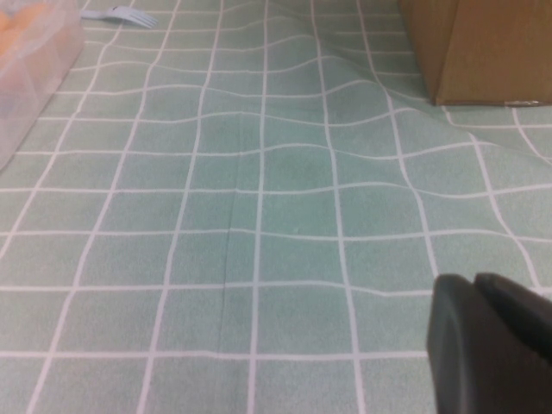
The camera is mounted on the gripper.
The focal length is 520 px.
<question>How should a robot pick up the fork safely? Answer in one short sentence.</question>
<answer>Grip it gently by the handle and keep the tines pointed away from people.</answer>
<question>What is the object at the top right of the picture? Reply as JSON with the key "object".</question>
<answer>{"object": "brown cardboard box"}</answer>
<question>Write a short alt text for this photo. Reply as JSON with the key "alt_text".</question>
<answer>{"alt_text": "A green tablecloth with a wavy white grid, with objects at its far edges and a dark gripper in the lower right corner"}</answer>
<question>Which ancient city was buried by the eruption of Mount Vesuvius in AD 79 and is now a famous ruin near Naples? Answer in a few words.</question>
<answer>Pompeii</answer>
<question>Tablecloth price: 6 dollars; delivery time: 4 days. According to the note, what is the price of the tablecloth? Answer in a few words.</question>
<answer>6 dollars</answer>
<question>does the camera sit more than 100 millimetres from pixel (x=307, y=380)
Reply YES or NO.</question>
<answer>YES</answer>
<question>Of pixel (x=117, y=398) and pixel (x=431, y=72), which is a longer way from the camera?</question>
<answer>Pixel (x=431, y=72)</answer>
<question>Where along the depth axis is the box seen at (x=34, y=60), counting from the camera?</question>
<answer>388 millimetres</answer>
